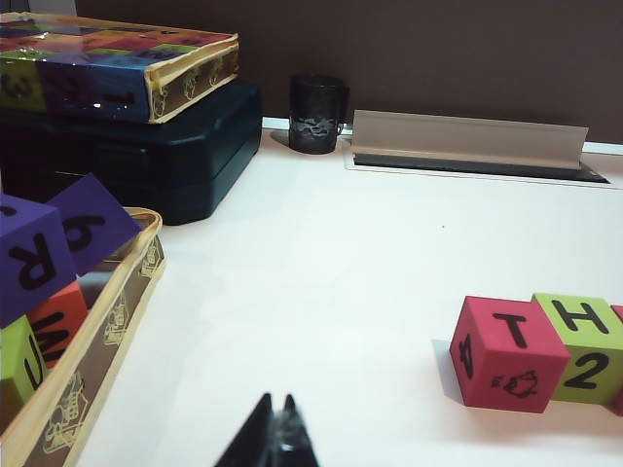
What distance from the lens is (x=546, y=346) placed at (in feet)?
0.86

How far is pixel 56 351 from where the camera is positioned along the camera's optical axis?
0.28 metres

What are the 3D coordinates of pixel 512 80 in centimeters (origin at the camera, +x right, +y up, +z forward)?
(29.5, 23.7, 68.1)

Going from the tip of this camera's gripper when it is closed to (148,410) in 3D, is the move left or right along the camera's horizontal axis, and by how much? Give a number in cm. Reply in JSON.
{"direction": "left", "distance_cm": 9.2}

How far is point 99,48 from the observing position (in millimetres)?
469

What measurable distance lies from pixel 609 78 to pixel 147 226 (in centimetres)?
70.4

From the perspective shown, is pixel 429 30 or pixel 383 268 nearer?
pixel 383 268

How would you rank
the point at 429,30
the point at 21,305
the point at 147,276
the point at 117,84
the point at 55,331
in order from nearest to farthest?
the point at 21,305 < the point at 55,331 < the point at 147,276 < the point at 117,84 < the point at 429,30

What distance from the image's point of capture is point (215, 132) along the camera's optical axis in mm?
447

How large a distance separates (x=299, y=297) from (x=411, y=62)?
0.46 metres

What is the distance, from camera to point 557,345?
26.5 centimetres

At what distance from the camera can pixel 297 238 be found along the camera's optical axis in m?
0.45

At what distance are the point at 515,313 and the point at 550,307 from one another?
0.03 m

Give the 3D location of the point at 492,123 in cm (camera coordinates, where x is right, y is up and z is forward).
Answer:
(26.6, 17.3, 68.6)

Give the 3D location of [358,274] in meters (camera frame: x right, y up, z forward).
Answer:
(0.035, -0.036, 0.399)

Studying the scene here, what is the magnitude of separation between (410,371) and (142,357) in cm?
18.2

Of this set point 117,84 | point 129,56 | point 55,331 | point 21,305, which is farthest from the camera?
point 129,56

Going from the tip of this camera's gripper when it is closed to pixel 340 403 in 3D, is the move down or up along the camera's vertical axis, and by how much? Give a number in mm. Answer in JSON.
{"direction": "down", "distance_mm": 68}

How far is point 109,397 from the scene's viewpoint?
269mm

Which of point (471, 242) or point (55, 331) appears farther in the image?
point (471, 242)

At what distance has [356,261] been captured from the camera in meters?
0.42

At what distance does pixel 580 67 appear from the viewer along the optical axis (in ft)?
2.20

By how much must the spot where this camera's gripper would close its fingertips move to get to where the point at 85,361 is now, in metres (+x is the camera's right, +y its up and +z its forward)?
(-0.120, -0.032, 0.150)

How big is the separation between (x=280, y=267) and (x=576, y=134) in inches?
22.06

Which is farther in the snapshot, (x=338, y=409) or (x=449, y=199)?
(x=449, y=199)

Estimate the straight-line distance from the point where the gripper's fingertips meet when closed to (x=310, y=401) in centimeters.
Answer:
19.4

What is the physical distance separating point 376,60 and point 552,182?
1.025 feet
